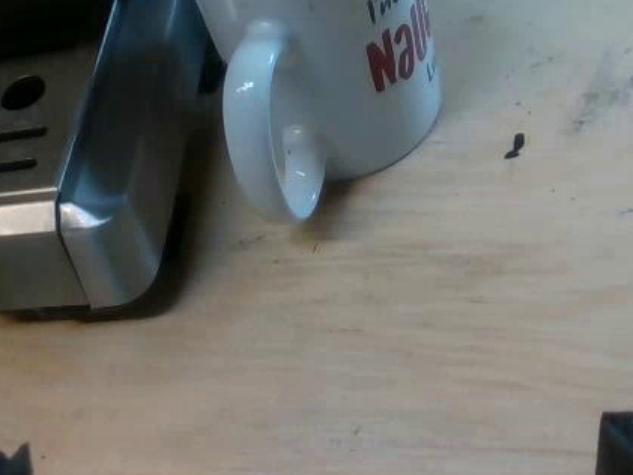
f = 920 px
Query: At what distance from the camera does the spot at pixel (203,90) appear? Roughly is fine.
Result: Somewhere near 16 inches.
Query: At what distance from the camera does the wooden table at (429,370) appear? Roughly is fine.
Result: Somewhere near 12 inches.
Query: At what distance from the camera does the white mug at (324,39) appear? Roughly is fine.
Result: Somewhere near 12 inches.
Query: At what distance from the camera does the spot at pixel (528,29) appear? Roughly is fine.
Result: Somewhere near 16 inches.
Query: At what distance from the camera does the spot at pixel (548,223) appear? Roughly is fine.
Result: Somewhere near 13 inches.
